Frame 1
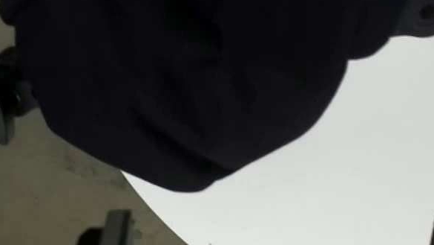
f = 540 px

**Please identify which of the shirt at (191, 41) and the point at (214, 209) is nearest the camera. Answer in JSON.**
{"value": "shirt at (191, 41)"}

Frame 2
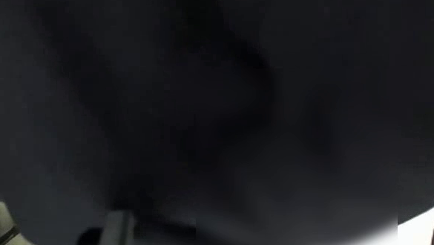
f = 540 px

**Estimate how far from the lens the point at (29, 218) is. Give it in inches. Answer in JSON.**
{"value_in": 7.1}

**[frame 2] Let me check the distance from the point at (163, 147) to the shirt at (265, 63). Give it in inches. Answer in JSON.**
{"value_in": 1.5}

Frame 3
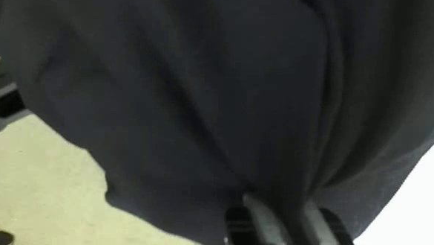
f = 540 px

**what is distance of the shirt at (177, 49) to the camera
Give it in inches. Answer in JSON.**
{"value_in": 5.9}

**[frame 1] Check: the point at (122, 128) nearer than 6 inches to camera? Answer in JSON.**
{"value": false}

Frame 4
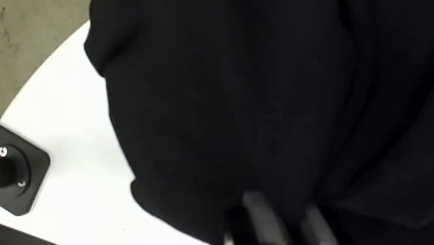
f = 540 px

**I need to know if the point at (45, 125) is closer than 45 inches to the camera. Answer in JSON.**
{"value": true}

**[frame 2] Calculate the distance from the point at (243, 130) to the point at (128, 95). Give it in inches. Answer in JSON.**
{"value_in": 1.4}

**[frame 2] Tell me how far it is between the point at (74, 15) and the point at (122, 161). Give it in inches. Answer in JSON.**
{"value_in": 1.7}

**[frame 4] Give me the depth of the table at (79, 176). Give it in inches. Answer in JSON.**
{"value_in": 21.5}

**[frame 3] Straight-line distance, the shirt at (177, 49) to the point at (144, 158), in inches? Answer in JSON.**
{"value_in": 1.4}

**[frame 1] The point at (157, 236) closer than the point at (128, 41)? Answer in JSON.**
{"value": false}

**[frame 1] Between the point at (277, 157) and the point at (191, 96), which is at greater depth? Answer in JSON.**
{"value": "point at (277, 157)"}

